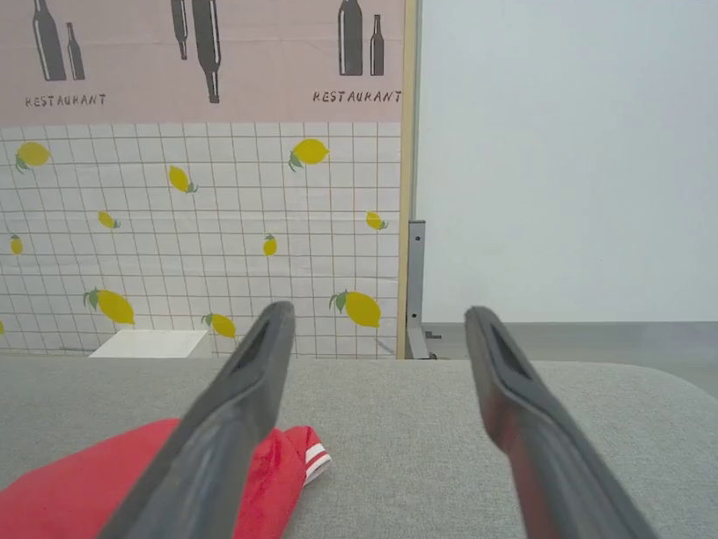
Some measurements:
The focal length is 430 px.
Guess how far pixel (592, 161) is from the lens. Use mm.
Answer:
1019 mm
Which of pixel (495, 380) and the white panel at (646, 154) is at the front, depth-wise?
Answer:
Pixel (495, 380)
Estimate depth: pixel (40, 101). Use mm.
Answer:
877 mm
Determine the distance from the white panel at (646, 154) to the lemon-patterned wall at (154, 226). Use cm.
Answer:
113.8 cm
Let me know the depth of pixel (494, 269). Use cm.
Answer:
112.0 cm
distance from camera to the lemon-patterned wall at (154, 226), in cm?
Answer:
95.6 cm
